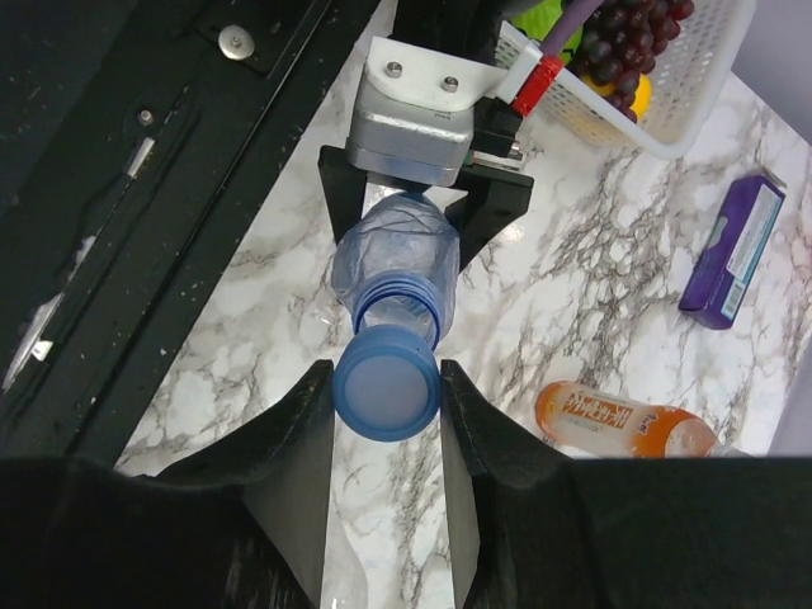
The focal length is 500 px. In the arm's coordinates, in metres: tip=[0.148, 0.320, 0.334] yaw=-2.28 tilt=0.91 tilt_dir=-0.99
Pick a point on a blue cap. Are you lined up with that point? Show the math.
Blue cap: pixel (387, 374)
Going straight down, the gripper lands at: (389, 372)
Error right in the image ≈ -0.003 m
Error up in the image ≈ 0.001 m
Image right, in the arm's axes = (cos(yaw), sin(yaw)) = (cos(-2.28), sin(-2.28)) = (-0.651, -0.759)
Image up, in the arm's axes = (-sin(yaw), cos(yaw)) = (0.759, -0.651)
Move = error right × image right + error up × image up = -0.003 × (-0.651, -0.759) + 0.001 × (0.759, -0.651) = (0.003, 0.002) m
Goal = tip + move = (0.148, 0.320) + (0.003, 0.002) = (0.151, 0.322) m
Distance to move = √(0.003² + 0.002²) = 0.004 m
Lined up (within 0.02 m)? 0.004 < 0.02, so yes
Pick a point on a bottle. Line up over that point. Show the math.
Bottle: pixel (378, 282)
Going straight down, the gripper lands at: (389, 372)
Error right in the image ≈ 0.007 m (as if seen from straight overhead; perspective puts the point's pixel left of the landing spot)
Error up in the image ≈ 0.029 m
Image right, in the arm's axes = (cos(yaw), sin(yaw)) = (cos(-2.28), sin(-2.28)) = (-0.651, -0.759)
Image up, in the arm's axes = (-sin(yaw), cos(yaw)) = (0.759, -0.651)
Move = error right × image right + error up × image up = 0.007 × (-0.651, -0.759) + 0.029 × (0.759, -0.651) = (0.017, -0.024) m
Goal = tip + move = (0.148, 0.320) + (0.017, -0.024) = (0.165, 0.296) m
Distance to move = √(0.017² + (-0.024)²) = 0.029 m
Lined up to begin with (within 0.02 m)? 0.029 ≥ 0.02, so no
